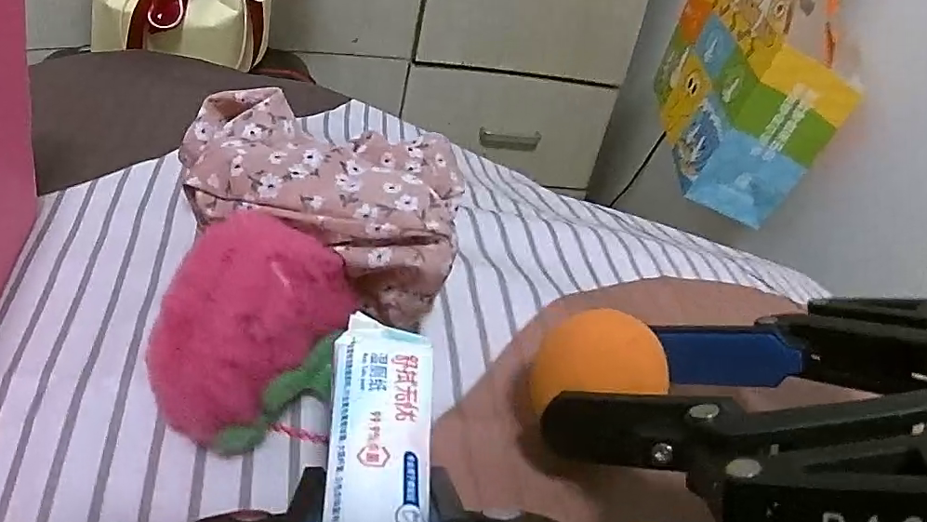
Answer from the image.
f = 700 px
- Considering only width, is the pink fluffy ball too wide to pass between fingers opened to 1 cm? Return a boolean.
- True
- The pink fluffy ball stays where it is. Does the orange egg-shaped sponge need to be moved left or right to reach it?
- Left.
